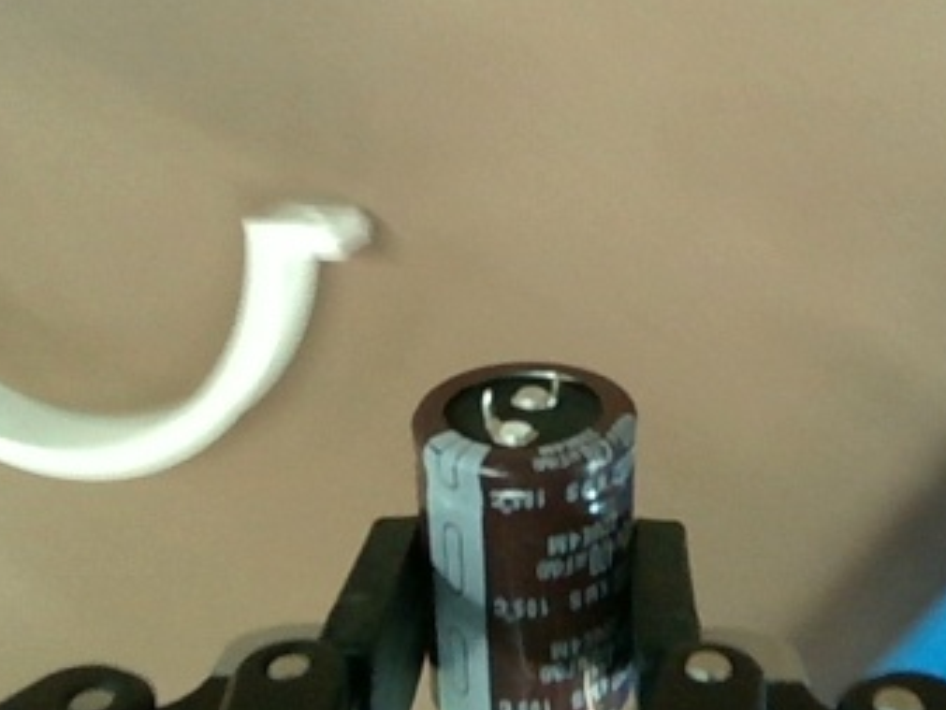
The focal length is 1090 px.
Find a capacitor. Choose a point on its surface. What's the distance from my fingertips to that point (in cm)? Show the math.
Where the fingertips would meet: at (524, 619), depth ≈ 16.4 cm
Capacitor: at (523, 447), depth ≈ 14.0 cm
Forward = object depth - fingertip depth = 14.0 - 16.4 = -2.4 cm
Right of the fingertips ≈ 0.1 cm
Down from the fingertips ≈ -3.2 cm
Straight-line distance = √(forward² + right² + down²) = √((-2.4)² + 0.1² + (-3.2)²) = 4.0 cm
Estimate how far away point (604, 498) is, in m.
0.14
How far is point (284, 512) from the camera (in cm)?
37.0
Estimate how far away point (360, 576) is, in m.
0.14
